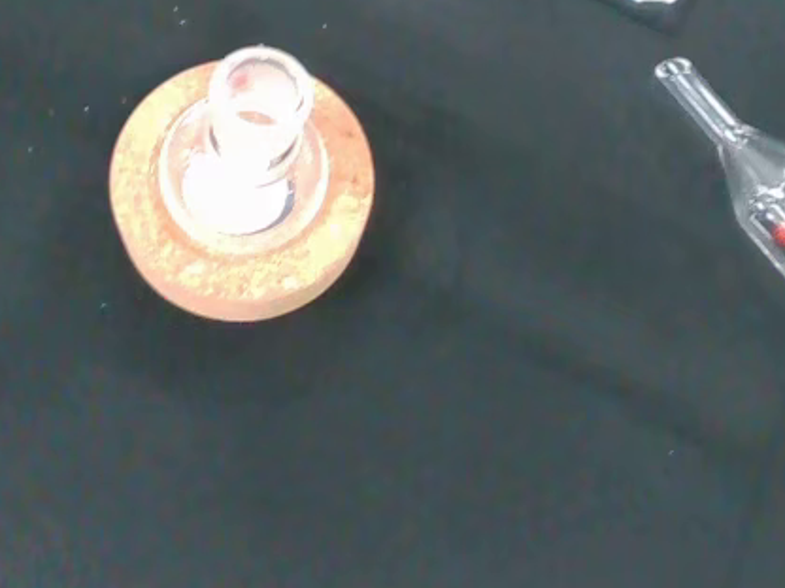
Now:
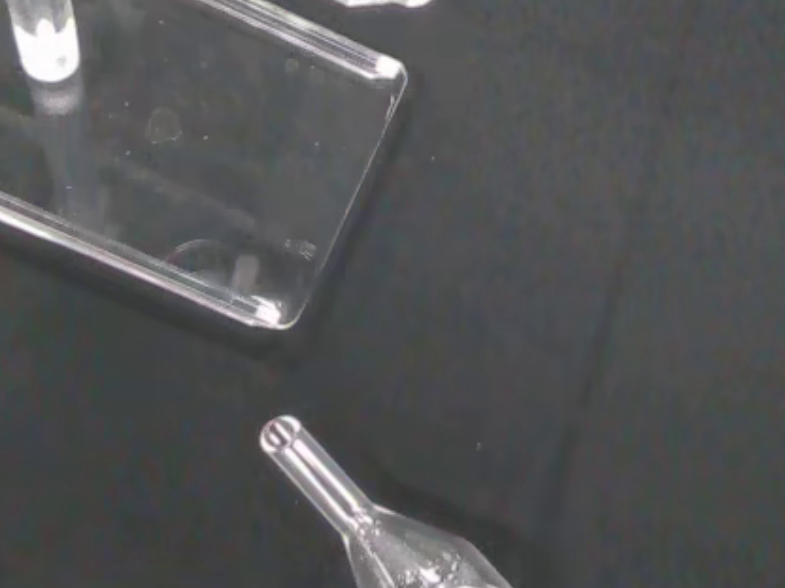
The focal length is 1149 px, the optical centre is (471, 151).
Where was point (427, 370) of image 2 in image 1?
[775, 47]
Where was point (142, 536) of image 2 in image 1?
[569, 126]
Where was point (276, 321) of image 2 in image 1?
out of view
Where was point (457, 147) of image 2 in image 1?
out of view
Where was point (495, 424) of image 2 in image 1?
out of view
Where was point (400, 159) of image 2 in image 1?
out of view
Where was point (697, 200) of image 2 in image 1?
out of view
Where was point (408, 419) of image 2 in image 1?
[760, 79]
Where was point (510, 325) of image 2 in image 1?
out of view
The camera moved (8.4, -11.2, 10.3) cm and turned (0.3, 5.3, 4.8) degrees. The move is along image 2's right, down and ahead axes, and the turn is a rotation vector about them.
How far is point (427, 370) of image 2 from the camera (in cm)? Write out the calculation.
Match in image 1: (775, 47)
Lens distortion: small
Corrected for the turn = (775, 47) rotated by (-0.3, -5.3, -4.8) degrees = (654, 35)
Parallax in y = 35 - 370 = -335 px
Pixels from centre = 35 - 151 = -116 px
Depth = (focal length · move down - pixels from centre · move ahead) / parallax = (1149 · (-11.2) - (-116) · 10.3) / (-335) = (-12868.8 - (-1194.8)) / (-335) = -11674 / (-335) = 34.8 cm
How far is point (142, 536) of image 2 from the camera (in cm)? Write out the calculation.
Match in image 1: (569, 126)
Lens distortion: small
Corrected for the turn = (569, 126) rotated by (-0.3, -5.3, -4.8) degrees = (460, 128)
Parallax in y = 128 - 536 = -408 px
Pixels from centre = 128 - 151 = -23 px
Depth = (focal length · move down - pixels from centre · move ahead) / parallax = (1149 · (-11.2) - (-23) · 10.3) / (-408) = (-12868.8 - (-236.9)) / (-408) = -12631.9 / (-408) = 31.0 cm
